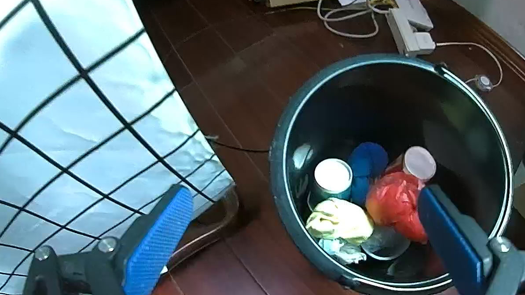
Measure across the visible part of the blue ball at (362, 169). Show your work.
Actual size ≈ 8.5 cm
Edge pixels: (348, 193), (378, 144)
Apparent size = √((378 - 348)² + (193 - 144)²) = 57 px
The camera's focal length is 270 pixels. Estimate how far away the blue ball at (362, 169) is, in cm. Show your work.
Depth = focal length · actual size / apparent size = 270 · 8.5 / 57 = 40.3 cm
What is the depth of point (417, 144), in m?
0.361
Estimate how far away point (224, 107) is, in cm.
53.9
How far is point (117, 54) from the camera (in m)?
0.087
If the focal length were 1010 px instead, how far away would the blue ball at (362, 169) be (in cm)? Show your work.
Depth = focal length · actual size / apparent size = 1010 · 8.5 / 57 = 150.6 cm
